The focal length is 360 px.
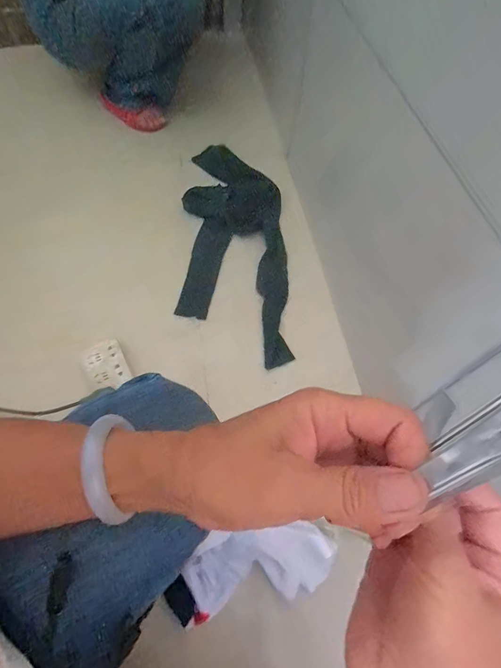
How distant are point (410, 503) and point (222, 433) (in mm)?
85

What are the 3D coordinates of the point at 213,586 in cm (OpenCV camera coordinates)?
(-5.1, 34.6, 48.7)

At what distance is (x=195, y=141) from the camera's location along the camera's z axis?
3.073ft

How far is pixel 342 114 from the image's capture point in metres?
0.81

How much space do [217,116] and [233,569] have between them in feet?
3.18

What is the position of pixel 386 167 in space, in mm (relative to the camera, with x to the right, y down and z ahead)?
(357, -438, 935)

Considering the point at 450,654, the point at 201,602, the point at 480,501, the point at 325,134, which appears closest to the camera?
the point at 450,654

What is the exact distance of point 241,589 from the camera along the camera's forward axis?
0.58m

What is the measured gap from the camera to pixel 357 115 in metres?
0.82

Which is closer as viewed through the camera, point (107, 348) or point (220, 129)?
point (107, 348)

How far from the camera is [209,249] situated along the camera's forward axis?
0.84 metres

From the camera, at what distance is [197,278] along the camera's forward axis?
80.0 cm

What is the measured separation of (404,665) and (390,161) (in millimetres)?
1014

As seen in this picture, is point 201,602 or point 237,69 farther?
point 237,69

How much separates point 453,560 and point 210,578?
433 mm

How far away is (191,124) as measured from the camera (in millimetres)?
890

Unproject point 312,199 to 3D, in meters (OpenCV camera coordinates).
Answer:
(0.166, -0.360, 0.950)

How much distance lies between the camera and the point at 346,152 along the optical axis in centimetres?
88.6

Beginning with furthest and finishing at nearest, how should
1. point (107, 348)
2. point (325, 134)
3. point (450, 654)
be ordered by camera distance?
point (325, 134) → point (107, 348) → point (450, 654)

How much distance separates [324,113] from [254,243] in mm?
335

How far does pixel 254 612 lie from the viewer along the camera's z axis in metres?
0.56

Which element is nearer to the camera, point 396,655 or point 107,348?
point 396,655

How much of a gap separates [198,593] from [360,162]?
97.0cm
